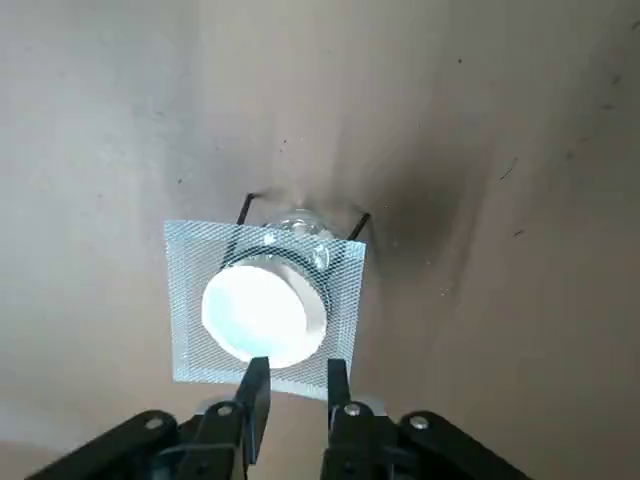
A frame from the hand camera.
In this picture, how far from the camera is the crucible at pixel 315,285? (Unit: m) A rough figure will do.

0.24 m

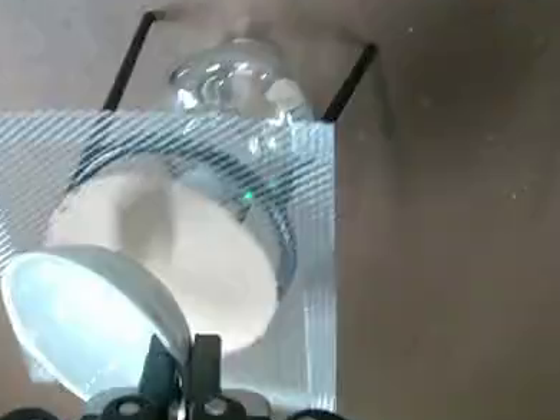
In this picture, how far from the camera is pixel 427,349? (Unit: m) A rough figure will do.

0.37 m

